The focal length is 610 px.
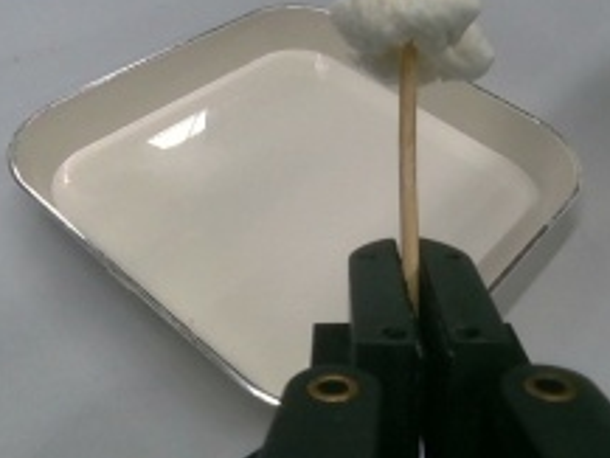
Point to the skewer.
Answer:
[411, 155]

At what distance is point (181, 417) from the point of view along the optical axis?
0.16 metres

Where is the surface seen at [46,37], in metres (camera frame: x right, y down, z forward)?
(-0.109, -0.081, 0.267)

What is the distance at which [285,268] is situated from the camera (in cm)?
18.9

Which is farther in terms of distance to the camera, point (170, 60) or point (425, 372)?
point (170, 60)

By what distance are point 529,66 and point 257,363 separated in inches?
8.05

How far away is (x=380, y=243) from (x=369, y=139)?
5.15 inches

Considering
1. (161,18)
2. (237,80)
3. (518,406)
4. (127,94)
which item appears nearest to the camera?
(518,406)

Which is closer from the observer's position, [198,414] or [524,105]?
[198,414]

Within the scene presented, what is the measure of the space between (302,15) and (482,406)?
22.3 centimetres

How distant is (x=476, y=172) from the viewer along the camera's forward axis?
0.744 feet

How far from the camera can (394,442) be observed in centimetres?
7.5

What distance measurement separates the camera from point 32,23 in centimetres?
27.4

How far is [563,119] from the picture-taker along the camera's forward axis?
0.26 m

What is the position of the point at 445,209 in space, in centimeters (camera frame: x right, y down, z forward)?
(5.0, -0.7, 21.2)

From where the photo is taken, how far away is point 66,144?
0.21 m

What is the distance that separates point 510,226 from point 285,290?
0.276ft

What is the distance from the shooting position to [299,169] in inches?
8.67

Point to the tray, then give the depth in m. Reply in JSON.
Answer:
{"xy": [94, 130], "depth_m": 0.219}
